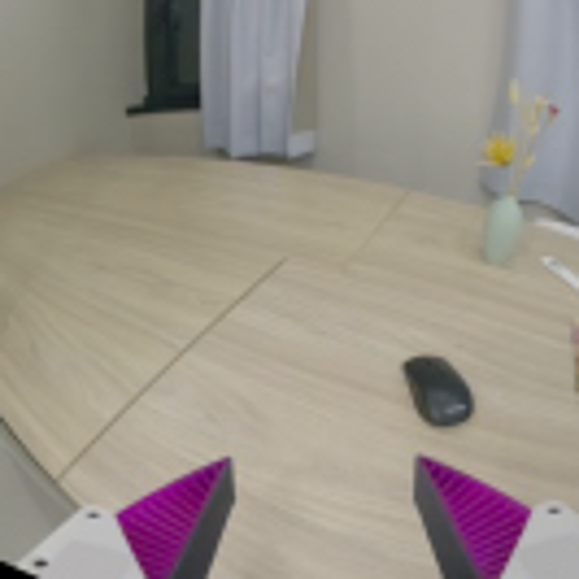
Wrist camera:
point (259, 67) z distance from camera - 120cm
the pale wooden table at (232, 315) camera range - 53cm
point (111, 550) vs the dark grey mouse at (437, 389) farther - the dark grey mouse at (437, 389)
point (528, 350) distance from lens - 45cm
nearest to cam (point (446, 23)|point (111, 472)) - point (111, 472)
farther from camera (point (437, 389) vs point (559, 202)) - point (559, 202)
